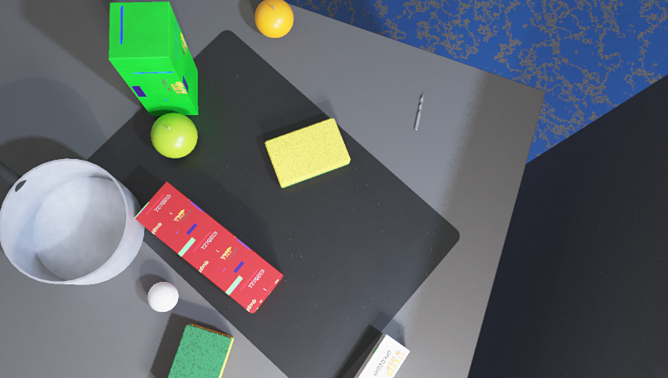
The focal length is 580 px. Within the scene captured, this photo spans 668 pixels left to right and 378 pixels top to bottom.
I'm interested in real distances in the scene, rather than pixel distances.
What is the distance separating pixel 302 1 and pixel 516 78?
2.427ft

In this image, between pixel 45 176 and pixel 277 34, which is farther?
pixel 277 34

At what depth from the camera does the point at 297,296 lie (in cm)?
87.4

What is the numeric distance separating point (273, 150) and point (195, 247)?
190 millimetres

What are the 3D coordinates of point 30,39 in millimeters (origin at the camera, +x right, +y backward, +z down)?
(-485, -929, -238)

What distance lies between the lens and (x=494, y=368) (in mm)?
1101

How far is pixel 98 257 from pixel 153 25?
36.0 centimetres

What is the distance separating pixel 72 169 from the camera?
839 mm

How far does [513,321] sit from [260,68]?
651mm

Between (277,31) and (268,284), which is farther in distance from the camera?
(277,31)

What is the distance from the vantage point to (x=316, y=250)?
0.889m

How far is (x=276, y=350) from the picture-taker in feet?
2.809

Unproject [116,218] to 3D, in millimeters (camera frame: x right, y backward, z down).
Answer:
(-327, -876, 45)

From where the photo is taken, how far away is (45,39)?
93.1cm

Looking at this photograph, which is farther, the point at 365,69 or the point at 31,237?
the point at 365,69

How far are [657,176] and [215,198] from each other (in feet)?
2.040

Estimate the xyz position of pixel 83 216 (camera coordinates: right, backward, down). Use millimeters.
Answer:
(-376, -874, 41)

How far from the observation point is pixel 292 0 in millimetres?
1892

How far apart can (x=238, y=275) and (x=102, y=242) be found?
22.6 centimetres

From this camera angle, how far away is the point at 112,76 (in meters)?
0.925

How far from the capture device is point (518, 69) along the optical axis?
189.3 cm
